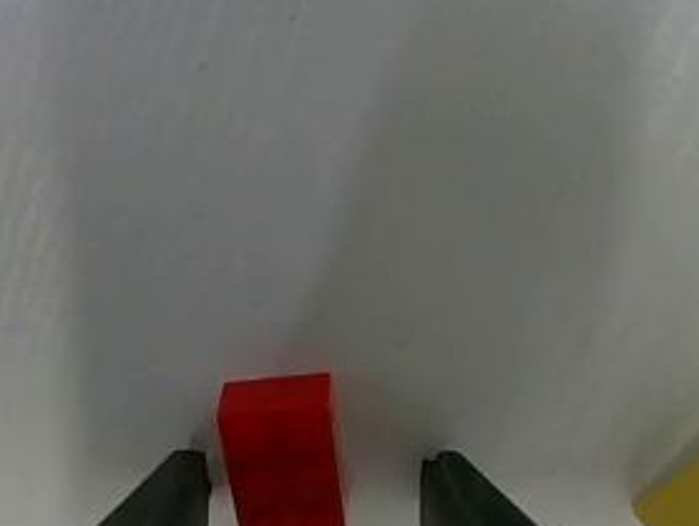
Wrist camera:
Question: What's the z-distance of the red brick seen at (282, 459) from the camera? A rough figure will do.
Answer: Maybe 5 in.

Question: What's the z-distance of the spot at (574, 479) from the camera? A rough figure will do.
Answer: Maybe 6 in.

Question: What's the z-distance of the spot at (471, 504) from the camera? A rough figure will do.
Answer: Maybe 5 in.

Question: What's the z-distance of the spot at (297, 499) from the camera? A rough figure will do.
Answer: Maybe 6 in.

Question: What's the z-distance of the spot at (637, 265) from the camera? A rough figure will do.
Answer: Maybe 5 in.

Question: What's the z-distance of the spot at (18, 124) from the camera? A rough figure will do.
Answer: Maybe 5 in.

